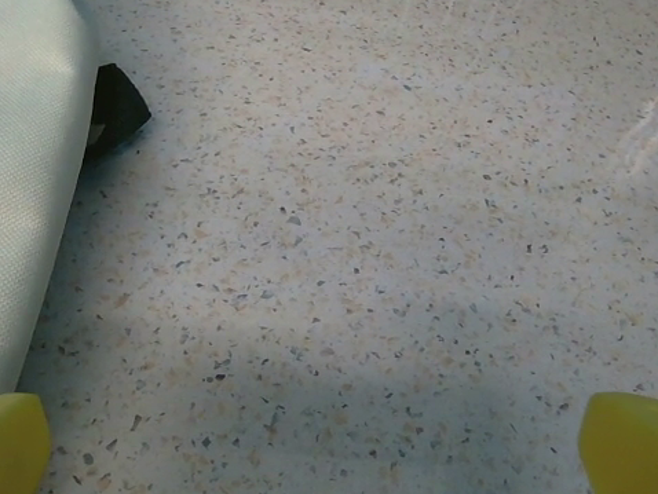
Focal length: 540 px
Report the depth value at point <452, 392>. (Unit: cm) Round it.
18cm
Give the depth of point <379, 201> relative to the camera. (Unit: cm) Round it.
22cm
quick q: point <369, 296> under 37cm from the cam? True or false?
true
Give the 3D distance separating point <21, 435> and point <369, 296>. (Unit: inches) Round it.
5in
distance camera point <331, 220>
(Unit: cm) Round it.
21cm
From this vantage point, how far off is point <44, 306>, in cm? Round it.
18cm
